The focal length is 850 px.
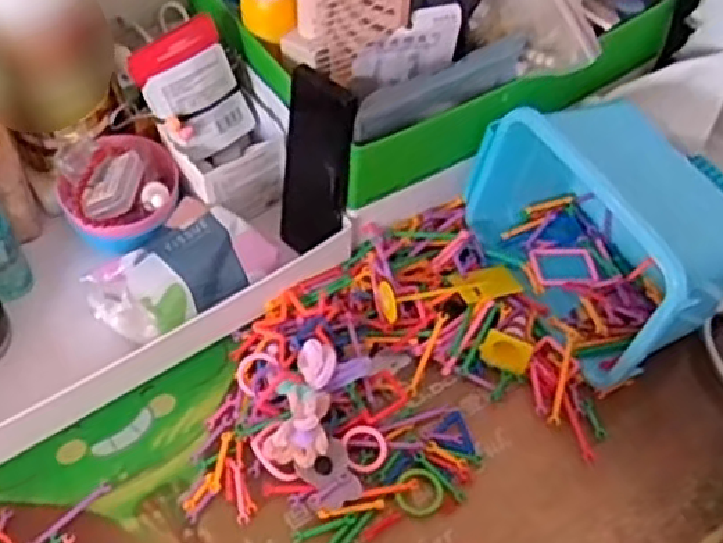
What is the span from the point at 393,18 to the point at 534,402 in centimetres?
26.3

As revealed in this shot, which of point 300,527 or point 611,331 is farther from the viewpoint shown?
point 611,331

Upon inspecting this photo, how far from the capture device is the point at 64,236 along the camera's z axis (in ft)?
2.06

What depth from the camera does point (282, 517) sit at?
0.52 metres

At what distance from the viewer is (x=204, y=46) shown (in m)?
0.58

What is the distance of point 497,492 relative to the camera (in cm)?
53.8

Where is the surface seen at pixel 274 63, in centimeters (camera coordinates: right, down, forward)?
(-6.2, -14.5, 59.7)

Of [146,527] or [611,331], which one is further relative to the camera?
[611,331]

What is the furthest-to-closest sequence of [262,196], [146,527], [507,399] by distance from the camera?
1. [262,196]
2. [507,399]
3. [146,527]

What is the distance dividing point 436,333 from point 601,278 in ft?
0.43

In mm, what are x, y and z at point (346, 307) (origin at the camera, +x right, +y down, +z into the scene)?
(-11, 26, 602)

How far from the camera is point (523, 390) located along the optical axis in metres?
0.58

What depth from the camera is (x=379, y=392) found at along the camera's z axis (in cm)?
57.3

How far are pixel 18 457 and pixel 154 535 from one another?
107mm

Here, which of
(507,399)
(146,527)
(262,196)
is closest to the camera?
(146,527)

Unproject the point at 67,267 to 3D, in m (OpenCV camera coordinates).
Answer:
(-0.217, -0.003, 0.611)

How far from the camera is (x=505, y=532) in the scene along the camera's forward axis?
52.7 cm

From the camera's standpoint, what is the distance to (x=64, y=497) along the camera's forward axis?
527mm

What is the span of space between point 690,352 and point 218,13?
408 millimetres

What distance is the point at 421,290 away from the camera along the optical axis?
24.14 inches

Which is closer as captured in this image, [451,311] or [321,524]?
[321,524]

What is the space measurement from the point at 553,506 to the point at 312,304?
202 mm

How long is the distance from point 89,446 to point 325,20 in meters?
0.32
